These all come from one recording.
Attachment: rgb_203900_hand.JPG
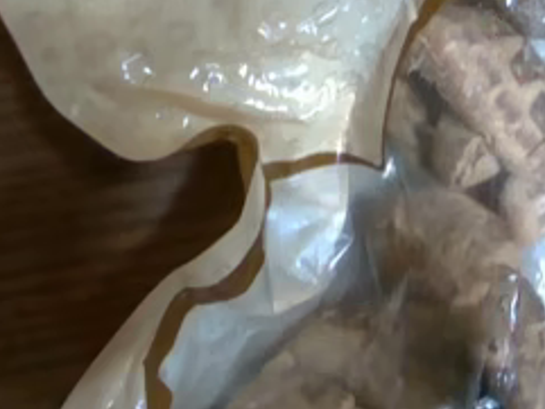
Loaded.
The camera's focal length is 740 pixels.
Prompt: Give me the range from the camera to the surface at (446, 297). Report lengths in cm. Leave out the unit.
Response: 13.5

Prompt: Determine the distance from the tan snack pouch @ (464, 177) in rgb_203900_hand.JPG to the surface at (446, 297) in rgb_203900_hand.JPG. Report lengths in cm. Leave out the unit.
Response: 2.4

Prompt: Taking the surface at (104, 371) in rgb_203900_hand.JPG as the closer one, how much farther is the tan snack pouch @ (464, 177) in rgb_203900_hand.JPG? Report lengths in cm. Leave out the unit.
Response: 2.3

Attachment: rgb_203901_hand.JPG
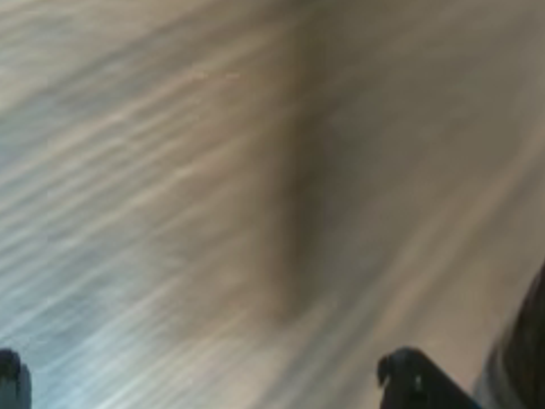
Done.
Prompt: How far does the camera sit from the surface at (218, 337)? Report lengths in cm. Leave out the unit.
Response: 18.7

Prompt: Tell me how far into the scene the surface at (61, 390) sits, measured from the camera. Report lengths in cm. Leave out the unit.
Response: 16.0

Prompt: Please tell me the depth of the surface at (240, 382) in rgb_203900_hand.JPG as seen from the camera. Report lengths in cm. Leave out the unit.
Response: 13.2

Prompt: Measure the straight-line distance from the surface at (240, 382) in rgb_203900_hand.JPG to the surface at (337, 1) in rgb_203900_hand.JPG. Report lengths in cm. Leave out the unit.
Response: 7.1

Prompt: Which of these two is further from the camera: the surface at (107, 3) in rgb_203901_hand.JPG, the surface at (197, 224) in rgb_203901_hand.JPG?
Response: surface at (197, 224) in rgb_203901_hand.JPG

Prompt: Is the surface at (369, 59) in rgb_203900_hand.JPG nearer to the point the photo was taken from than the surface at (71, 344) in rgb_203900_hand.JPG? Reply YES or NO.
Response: YES

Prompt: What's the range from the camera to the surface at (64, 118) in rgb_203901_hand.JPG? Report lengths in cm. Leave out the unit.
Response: 14.7

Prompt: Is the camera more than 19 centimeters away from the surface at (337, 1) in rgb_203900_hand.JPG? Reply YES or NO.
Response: NO

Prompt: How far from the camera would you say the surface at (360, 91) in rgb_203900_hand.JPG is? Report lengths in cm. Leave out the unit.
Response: 14.1

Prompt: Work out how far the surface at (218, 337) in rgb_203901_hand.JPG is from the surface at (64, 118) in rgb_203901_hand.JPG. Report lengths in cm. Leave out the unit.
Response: 7.0

